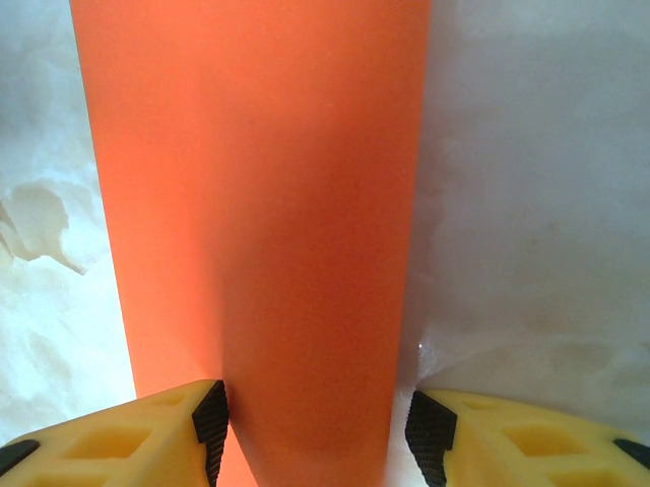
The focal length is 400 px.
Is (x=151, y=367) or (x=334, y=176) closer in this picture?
(x=334, y=176)

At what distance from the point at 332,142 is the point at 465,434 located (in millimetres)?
58

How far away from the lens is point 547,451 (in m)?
0.069

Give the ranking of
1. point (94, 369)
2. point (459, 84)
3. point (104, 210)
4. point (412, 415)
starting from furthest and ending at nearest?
point (94, 369), point (104, 210), point (412, 415), point (459, 84)

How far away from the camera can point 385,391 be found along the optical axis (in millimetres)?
89

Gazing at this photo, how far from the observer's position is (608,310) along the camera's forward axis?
0.223ft

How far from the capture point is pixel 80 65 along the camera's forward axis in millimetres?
97

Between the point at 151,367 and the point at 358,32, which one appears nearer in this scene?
the point at 358,32

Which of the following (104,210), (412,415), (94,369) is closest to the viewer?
(412,415)

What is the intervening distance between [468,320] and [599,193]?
0.032m

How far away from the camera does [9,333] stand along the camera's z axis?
15.1cm

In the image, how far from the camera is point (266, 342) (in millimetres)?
94

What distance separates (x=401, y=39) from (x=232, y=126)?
1.46 inches

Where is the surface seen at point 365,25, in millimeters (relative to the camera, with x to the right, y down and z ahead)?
(7, -38, 68)

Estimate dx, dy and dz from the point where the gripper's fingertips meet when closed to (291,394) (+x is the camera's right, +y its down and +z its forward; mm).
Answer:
(-9, 0, 2)

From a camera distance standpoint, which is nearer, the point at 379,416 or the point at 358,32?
the point at 358,32

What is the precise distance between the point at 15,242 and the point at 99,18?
0.083 metres

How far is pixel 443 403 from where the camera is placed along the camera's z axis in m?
0.079

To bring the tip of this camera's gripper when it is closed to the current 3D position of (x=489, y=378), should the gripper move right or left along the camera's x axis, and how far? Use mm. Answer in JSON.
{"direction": "right", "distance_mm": 33}

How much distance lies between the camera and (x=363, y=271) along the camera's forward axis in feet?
0.267

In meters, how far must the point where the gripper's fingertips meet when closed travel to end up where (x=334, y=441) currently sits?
0.012

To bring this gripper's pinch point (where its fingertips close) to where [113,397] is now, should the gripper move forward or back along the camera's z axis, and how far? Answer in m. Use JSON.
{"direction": "forward", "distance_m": 0.043}

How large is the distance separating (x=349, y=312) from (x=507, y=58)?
0.055 m

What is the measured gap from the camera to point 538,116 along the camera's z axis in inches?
2.51

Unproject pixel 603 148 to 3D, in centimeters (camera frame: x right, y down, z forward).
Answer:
(4.3, -1.5, 6.2)

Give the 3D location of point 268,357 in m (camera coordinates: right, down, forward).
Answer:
(-0.013, 0.026, 0.095)

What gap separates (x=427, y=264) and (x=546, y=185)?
0.082 feet
